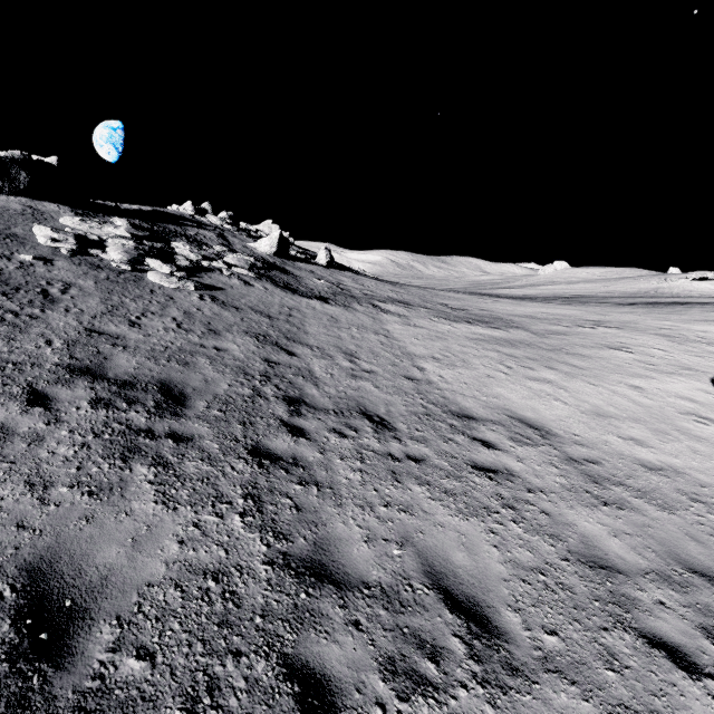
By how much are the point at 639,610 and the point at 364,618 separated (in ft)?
11.9

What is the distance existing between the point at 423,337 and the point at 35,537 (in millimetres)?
13007

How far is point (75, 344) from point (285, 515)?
6.49 meters

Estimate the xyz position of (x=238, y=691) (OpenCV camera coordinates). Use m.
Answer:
(-0.99, 2.77, 2.96)

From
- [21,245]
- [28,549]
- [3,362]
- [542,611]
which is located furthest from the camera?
[21,245]

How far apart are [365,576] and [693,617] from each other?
427 centimetres

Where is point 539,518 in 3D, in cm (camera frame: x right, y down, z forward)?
(299, 264, 585)

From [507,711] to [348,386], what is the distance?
22.2 feet

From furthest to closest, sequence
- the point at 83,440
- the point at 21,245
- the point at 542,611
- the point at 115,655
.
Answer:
1. the point at 21,245
2. the point at 83,440
3. the point at 542,611
4. the point at 115,655

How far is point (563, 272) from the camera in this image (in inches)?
2645

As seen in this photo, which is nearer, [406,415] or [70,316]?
[406,415]

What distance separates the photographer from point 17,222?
47.4 feet

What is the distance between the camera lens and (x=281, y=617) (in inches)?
142

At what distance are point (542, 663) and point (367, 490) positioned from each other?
286 cm

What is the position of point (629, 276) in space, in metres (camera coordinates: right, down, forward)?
(45.46, -13.48, 59.50)

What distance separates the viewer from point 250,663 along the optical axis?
3172 millimetres

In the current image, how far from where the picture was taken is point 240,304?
1391cm

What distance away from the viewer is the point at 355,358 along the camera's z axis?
11.4 metres

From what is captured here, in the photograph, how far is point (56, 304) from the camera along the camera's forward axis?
9461 mm

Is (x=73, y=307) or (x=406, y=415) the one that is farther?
(x=73, y=307)

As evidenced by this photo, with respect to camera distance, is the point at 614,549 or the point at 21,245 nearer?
the point at 614,549

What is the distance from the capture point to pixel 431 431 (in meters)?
7.91

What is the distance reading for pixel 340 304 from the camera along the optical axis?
1852cm
